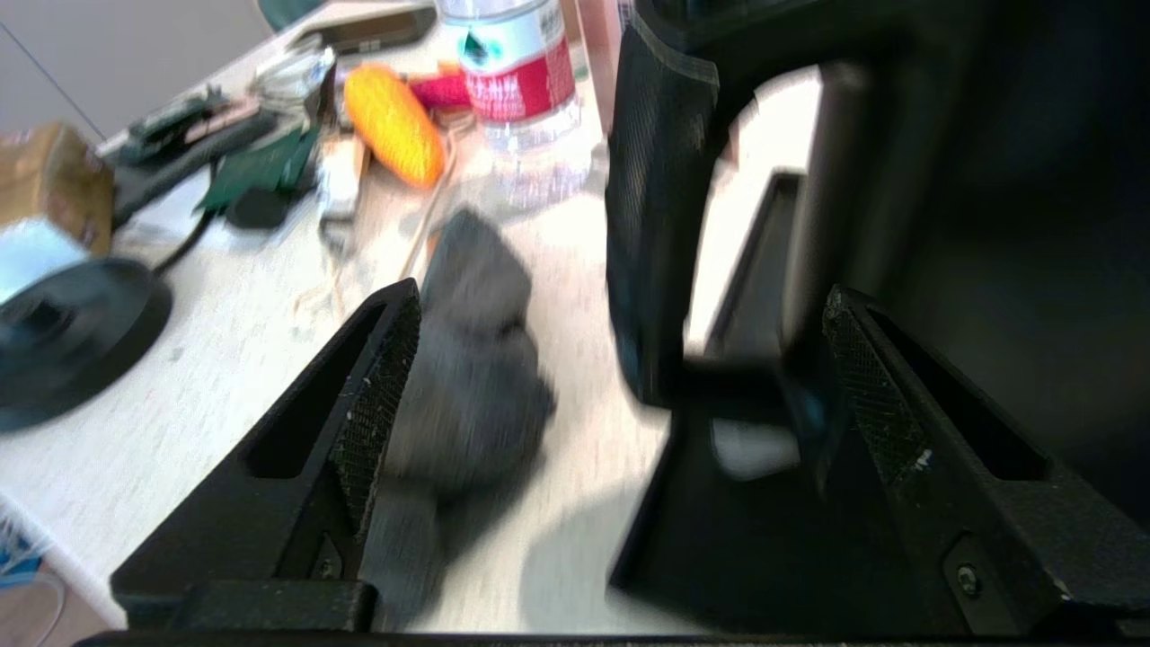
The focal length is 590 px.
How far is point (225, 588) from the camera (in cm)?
6.1
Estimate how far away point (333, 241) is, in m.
0.373
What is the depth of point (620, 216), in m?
0.138
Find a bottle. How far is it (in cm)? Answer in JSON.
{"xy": [513, 41], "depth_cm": 30.1}
